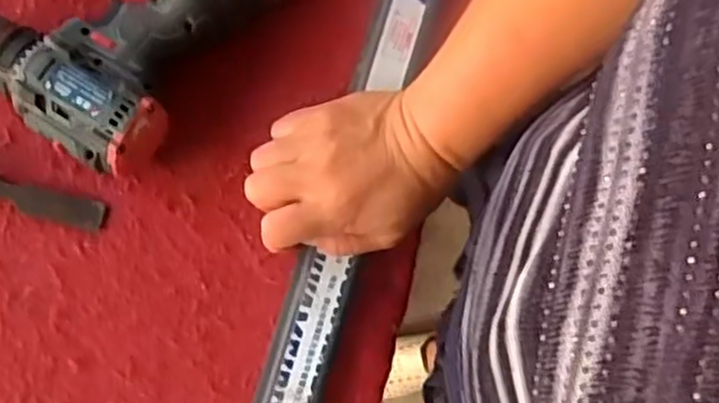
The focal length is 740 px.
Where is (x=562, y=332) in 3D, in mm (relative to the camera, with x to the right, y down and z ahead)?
(51, 34, 197)

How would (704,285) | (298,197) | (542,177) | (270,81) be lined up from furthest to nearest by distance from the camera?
(270,81) → (298,197) → (542,177) → (704,285)

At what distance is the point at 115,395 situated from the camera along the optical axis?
0.446 metres

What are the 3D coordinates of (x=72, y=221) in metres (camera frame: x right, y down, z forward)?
(-0.185, 0.013, 0.461)

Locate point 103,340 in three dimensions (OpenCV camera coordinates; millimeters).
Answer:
(-162, 88, 450)

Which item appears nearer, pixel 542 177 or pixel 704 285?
pixel 704 285

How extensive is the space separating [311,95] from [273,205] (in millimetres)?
103

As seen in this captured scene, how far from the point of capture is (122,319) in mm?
454

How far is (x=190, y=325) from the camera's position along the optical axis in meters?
0.460

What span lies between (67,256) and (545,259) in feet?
0.956

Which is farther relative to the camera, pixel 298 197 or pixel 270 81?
pixel 270 81

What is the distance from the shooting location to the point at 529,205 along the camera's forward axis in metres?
0.372

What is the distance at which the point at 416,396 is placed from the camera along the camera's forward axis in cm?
124.1

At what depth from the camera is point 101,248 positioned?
18.17 inches

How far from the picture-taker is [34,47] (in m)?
0.433

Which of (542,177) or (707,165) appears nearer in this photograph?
(707,165)

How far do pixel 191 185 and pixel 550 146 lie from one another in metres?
0.225

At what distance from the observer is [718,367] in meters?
0.159

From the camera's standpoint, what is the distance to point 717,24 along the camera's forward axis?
183 millimetres

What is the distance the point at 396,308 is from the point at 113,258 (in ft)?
0.603

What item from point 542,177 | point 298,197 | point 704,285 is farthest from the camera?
point 298,197

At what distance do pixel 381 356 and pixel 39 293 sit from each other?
0.220m
